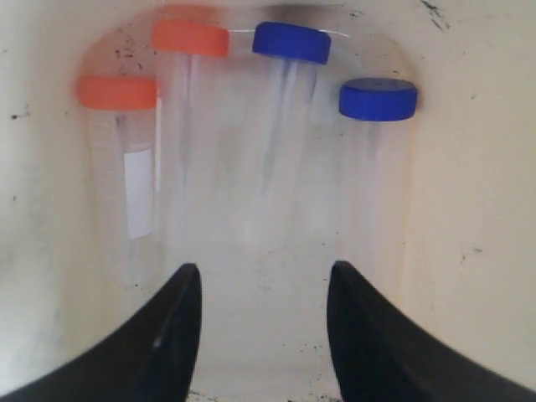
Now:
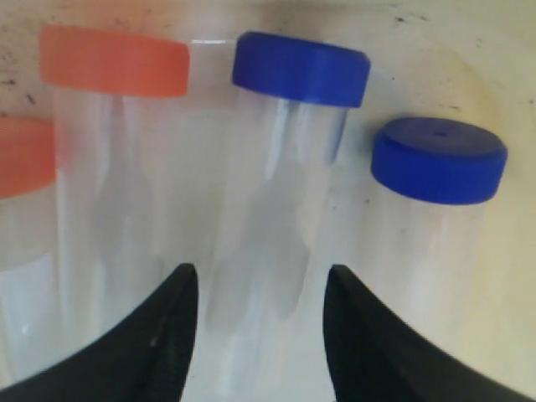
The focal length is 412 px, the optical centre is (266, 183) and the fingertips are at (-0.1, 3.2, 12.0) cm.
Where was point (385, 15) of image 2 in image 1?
[341, 12]
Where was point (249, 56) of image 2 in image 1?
[262, 35]
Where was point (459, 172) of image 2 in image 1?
[387, 102]
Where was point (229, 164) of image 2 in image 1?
[250, 102]
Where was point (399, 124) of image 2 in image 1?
[356, 80]
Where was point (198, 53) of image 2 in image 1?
[234, 37]
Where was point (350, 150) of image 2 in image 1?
[328, 100]
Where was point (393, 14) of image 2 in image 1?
[347, 11]
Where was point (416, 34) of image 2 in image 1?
[364, 24]
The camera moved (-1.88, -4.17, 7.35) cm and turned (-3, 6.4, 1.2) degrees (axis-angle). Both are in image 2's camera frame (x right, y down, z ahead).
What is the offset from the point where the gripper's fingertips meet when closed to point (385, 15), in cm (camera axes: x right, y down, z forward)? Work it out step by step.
Same point in image 1: (341, 12)
Lens distortion: small
With the camera's turn undone = (341, 12) rotated by (3, -6.4, -1.2) degrees = (292, -12)
Parallax in x = 292 - 385 = -93 px
Pixels from centre = 292 - 266 = 26 px
Depth = (focal length * move right - pixels from centre * move ahead) / parallax = (412 * (-1.88) - 26 * 7.35) / (-93) = (-774.56 - 191.1) / (-93) = -965.66 / (-93) = 10.4 cm
Right of the camera = (x - centre x) * depth / focal length = (385 - 266) * 10.4 / 412 = 3.0 cm
Down from the camera = (y - centre y) * depth / focal length = (15 - 183) * 10.4 / 412 = -4.2 cm
From the fingertips = (right, down, depth) - fingertips = (3.0, -4.2, 10.4) - (-0.1, 3.2, 12.0) = (3.1, -7.4, -1.6) cm
Would the fingertips close on that exact spot? no
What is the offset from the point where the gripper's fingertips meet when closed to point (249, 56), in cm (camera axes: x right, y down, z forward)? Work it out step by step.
Same point in image 1: (262, 35)
Lens distortion: small
With the camera's turn undone = (262, 35) rotated by (3, -6.4, -1.2) degrees = (212, 9)
Parallax in y = 9 - 56 = -47 px
Pixels from centre = 9 - 183 = -174 px
Depth = (focal length * move down - pixels from centre * move ahead) / parallax = (412 * (-4.17) - (-174) * 7.35) / (-47) = (-1718.04 - (-1278.9)) / (-47) = -439.14 / (-47) = 9.3 cm
Right of the camera = (x - centre x) * depth / focal length = (249 - 266) * 9.3 / 412 = -0.4 cm
Down from the camera = (y - centre y) * depth / focal length = (56 - 183) * 9.3 / 412 = -2.9 cm
From the fingertips = (right, down, depth) - fingertips = (-0.4, -2.9, 9.3) - (-0.1, 3.2, 12.0) = (-0.3, -6.1, -2.7) cm
Would the fingertips close on that exact spot? no
